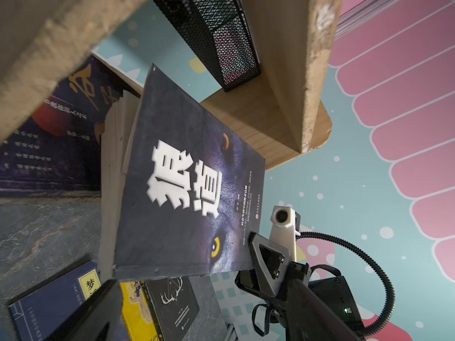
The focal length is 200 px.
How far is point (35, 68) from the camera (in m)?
0.067
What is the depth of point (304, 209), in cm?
66.3
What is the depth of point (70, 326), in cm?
6.8
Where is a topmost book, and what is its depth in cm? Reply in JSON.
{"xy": [185, 191], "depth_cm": 16.4}
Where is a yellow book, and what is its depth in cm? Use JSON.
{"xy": [137, 316], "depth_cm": 39.7}
